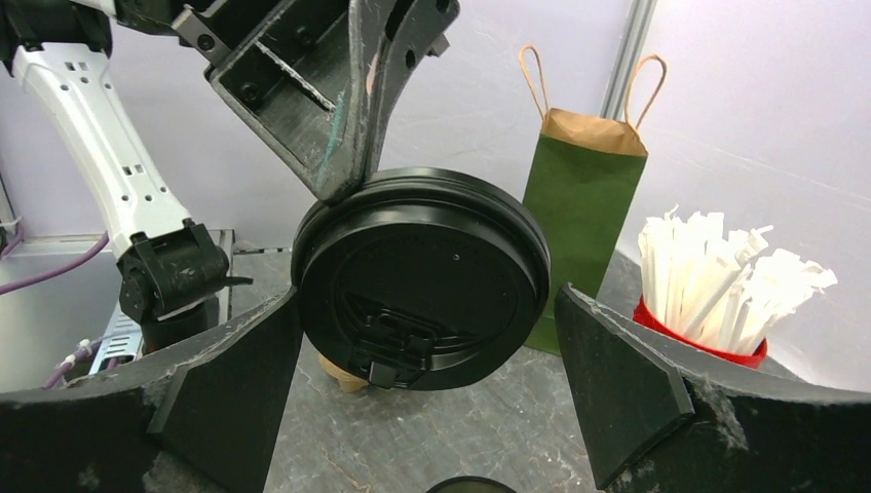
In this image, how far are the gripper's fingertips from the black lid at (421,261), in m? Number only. 0.024
